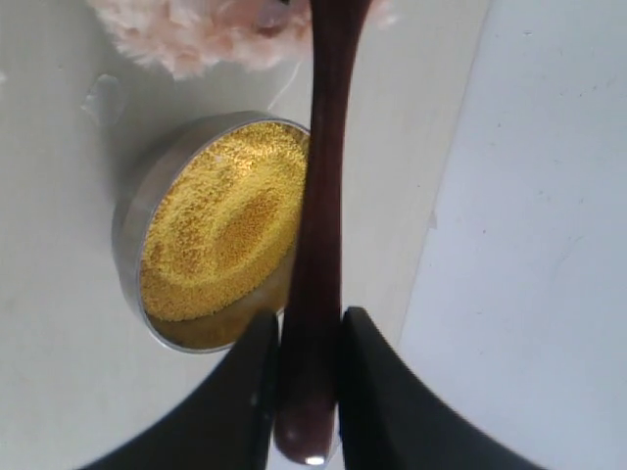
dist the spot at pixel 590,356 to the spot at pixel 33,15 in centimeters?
53 cm
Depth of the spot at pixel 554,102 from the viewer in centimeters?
46 cm
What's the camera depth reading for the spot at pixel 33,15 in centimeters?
21 cm
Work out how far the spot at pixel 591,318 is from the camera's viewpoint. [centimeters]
48 cm
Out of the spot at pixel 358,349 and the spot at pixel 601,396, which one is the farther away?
The spot at pixel 601,396
